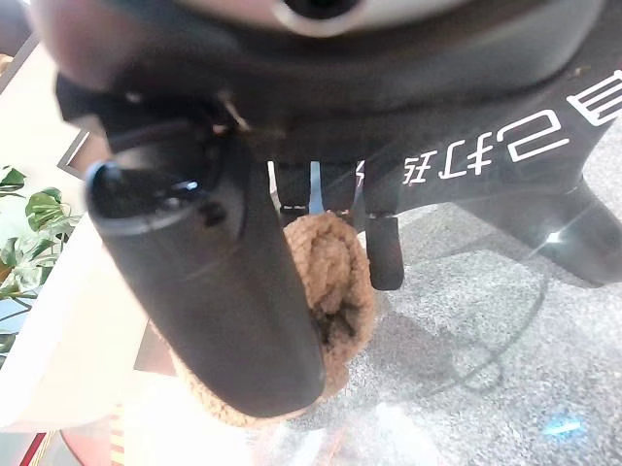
| the point at [271, 252] depth (from camera) (cm) | 7 |
| depth at the point at [485, 119] (cm) | 6 |
| measured depth of the point at [473, 251] (cm) | 48 |
| the point at [596, 408] z distance from camera (cm) | 32 |
